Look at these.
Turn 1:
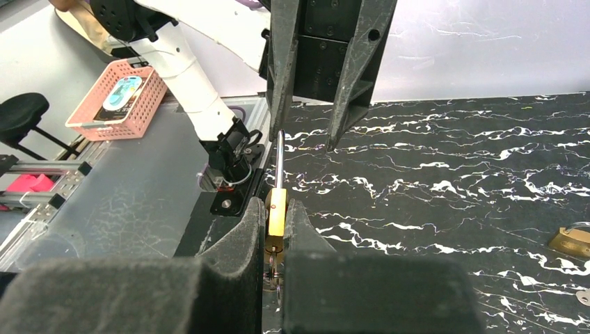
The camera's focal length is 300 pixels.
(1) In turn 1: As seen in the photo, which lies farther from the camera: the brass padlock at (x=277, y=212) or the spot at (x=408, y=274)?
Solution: That would be the brass padlock at (x=277, y=212).
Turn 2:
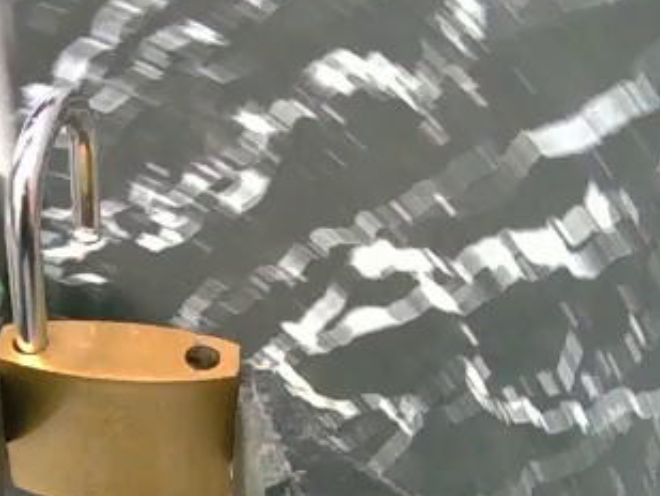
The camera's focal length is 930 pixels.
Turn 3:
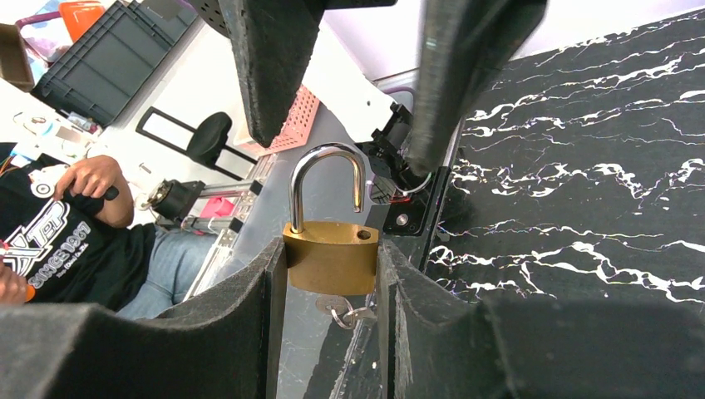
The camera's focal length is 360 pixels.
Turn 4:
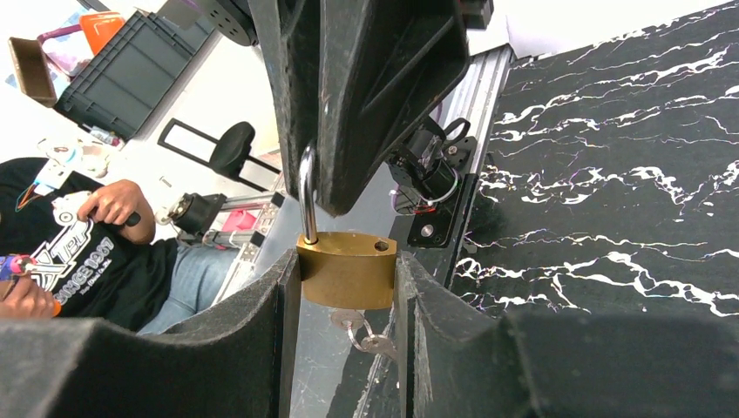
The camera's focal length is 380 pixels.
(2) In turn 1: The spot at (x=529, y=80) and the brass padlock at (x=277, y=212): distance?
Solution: Just about 80.4 cm.
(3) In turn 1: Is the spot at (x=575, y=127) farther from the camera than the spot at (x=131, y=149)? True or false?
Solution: false
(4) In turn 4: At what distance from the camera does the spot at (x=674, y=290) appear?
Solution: The camera is 34.1 cm from the spot at (x=674, y=290).
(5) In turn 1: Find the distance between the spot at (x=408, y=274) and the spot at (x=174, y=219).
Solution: Around 66.0 cm, point to point.
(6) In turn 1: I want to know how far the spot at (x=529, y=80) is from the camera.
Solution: I'd estimate 67.9 cm.
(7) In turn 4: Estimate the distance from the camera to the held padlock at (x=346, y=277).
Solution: Roughly 14.1 cm.
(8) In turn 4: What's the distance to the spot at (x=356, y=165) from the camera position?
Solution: Its depth is about 13.2 cm.
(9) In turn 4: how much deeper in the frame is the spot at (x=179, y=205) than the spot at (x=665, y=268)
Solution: It's 68.3 cm deeper.
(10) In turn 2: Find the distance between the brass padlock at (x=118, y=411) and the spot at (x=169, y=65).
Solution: Around 43.4 cm.
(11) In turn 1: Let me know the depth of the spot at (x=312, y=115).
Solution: It's roughly 76.1 cm from the lens.
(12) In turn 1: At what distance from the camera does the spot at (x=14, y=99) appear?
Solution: About 157.6 cm from the camera.
